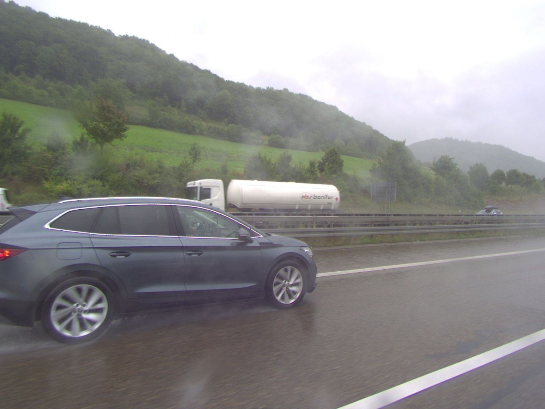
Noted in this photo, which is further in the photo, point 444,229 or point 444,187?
point 444,187

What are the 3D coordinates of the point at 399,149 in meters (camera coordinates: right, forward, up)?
(21.83, 58.39, 9.06)

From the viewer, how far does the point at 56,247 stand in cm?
352

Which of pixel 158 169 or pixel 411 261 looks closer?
pixel 411 261

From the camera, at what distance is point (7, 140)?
28.4 metres

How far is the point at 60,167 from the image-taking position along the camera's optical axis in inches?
1161

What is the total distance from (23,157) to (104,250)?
32660 mm

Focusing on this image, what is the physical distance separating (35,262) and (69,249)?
331 mm

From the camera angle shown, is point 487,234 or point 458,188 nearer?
point 487,234

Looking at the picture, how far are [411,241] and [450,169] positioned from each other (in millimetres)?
56955

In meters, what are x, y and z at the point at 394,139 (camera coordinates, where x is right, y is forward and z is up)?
(21.49, 59.45, 10.92)

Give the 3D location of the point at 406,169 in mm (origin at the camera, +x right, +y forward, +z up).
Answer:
(22622, 57417, 5697)

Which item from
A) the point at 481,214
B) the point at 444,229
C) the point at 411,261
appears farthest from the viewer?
the point at 481,214

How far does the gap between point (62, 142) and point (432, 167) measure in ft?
216

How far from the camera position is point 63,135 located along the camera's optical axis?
32.2 m

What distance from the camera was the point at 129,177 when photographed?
103ft

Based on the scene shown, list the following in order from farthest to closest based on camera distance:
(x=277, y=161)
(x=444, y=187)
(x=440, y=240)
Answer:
(x=444, y=187) → (x=277, y=161) → (x=440, y=240)

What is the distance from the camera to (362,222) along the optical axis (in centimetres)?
1660

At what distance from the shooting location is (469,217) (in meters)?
18.7

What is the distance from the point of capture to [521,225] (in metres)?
22.1

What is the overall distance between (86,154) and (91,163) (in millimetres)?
1398

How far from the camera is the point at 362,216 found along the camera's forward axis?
1400cm

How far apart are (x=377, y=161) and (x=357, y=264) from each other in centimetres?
5121
